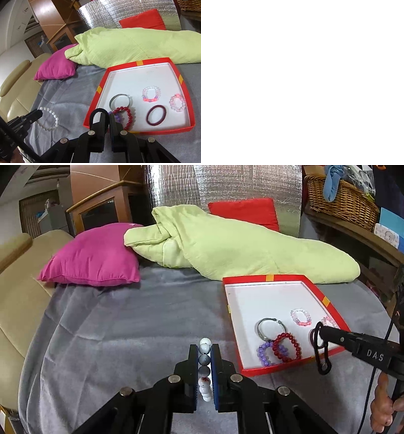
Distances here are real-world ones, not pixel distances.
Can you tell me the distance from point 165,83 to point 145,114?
4.72 inches

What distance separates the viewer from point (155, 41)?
0.908ft

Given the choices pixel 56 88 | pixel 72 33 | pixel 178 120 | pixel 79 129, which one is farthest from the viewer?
pixel 72 33

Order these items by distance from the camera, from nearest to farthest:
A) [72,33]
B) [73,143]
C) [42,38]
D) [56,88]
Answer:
[73,143] → [56,88] → [72,33] → [42,38]

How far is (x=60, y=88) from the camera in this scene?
585 millimetres

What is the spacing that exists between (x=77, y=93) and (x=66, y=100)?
0.068 m

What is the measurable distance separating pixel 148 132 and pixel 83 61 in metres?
0.452

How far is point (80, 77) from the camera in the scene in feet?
1.865

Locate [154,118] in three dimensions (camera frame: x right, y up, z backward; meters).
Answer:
(0.120, -0.078, -0.157)

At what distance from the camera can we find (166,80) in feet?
0.711

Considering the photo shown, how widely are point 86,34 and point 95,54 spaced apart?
0.613 feet

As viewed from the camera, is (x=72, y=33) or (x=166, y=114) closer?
(x=166, y=114)

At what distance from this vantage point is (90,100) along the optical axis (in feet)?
1.053

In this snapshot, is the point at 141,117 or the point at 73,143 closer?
the point at 73,143

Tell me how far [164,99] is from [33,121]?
0.312 m

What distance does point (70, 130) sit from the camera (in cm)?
24.9

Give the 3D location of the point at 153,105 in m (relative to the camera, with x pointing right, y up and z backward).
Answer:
(0.129, -0.056, -0.181)

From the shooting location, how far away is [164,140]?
0.110 metres

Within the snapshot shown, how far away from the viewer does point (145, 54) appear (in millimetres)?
313

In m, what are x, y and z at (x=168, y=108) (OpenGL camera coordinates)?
(0.156, -0.057, -0.154)

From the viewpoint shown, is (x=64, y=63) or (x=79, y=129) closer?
(x=79, y=129)

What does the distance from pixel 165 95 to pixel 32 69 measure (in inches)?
42.58

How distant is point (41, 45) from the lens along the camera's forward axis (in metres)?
3.599
